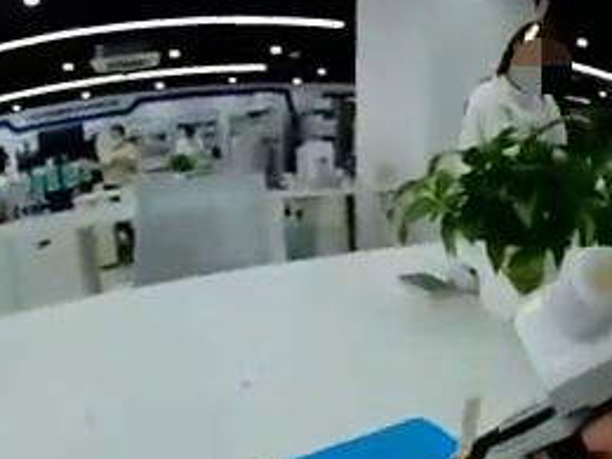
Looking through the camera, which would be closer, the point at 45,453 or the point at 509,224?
the point at 45,453

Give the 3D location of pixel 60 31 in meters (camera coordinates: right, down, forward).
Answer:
(-2.293, -1.916, 3.961)

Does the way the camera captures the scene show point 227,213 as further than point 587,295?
Yes

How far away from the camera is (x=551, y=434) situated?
0.23 metres

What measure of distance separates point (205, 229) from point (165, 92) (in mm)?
3956

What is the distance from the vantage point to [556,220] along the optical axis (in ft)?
2.14

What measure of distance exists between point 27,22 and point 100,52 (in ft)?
3.79

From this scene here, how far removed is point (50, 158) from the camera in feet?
15.90

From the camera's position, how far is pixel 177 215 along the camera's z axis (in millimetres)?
1724

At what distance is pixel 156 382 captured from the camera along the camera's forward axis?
0.62 metres

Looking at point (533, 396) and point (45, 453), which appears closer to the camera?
point (45, 453)

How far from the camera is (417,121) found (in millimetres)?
3200

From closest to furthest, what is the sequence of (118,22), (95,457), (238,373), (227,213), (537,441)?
(537,441) → (95,457) → (238,373) → (227,213) → (118,22)

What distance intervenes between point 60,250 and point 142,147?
293.9 cm

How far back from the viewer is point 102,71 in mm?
4995

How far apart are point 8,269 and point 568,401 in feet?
8.95

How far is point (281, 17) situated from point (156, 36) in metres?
1.41

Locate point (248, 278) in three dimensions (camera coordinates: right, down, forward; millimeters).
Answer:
(-128, 107, 1092)

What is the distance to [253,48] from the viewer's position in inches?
208.66

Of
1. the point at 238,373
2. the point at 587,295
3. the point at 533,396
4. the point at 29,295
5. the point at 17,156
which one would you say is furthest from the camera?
the point at 17,156

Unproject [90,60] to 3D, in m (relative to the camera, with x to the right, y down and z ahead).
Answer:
(-2.408, -1.964, 4.965)

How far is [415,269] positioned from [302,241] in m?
2.98

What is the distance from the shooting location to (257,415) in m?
0.52
